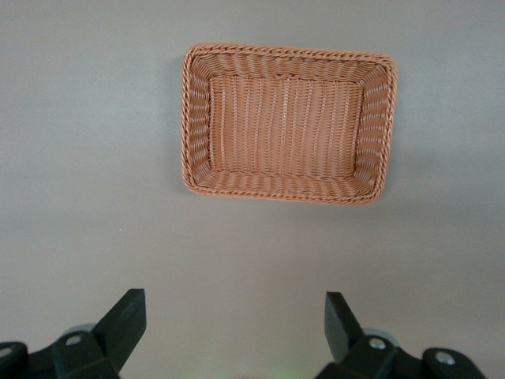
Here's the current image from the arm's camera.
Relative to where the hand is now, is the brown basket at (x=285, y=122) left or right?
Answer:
To bring the tool in line with the brown basket at (x=285, y=122), nudge it right.
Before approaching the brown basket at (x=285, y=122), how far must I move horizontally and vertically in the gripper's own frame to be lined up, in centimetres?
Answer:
In the gripper's own frame, pointing the fingers straight at the brown basket at (x=285, y=122) calls for a shift of 6.4 centimetres to the right and 15.4 centimetres up.
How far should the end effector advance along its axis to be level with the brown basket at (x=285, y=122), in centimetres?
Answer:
The forward distance from the fingertips along the gripper's axis to the brown basket at (x=285, y=122) is 40.6 centimetres.
